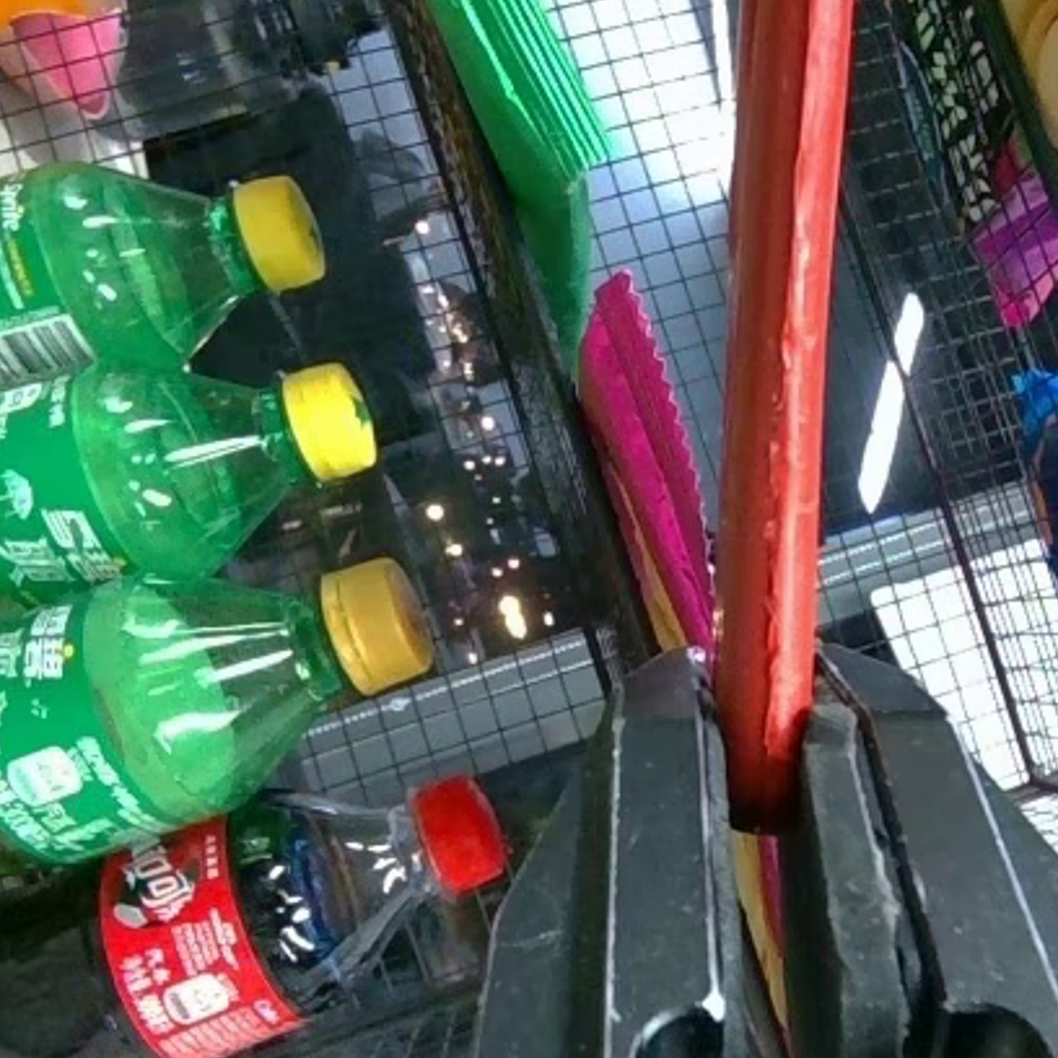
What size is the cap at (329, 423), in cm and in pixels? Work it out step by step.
Physical size: about 2.9 cm
Opposite edges: (311, 369), (346, 474)
Size in pixels = sqrt((346 - 311)^2 + (474 - 369)^2) = 111 px
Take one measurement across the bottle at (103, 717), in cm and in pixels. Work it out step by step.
Physical size: about 5.5 cm
Opposite edges: (62, 606), (148, 837)
Size in pixels = sqrt((148 - 62)^2 + (837 - 606)^2) = 246 px
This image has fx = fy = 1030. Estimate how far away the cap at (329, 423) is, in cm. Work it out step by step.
Depth = focal length * physical size / size in pixels = 1030 * 2.9 / 111 = 26.9 cm
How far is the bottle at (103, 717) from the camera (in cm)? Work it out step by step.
Depth = focal length * physical size / size in pixels = 1030 * 5.5 / 246 = 23.0 cm
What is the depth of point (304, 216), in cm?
29.3
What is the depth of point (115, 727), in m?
0.22
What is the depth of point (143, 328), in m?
0.28
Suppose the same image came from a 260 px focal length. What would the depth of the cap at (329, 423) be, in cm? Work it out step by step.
Depth = focal length * physical size / size in pixels = 260 * 2.9 / 111 = 6.8 cm
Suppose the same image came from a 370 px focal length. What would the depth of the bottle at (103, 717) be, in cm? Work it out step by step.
Depth = focal length * physical size / size in pixels = 370 * 5.5 / 246 = 8.3 cm
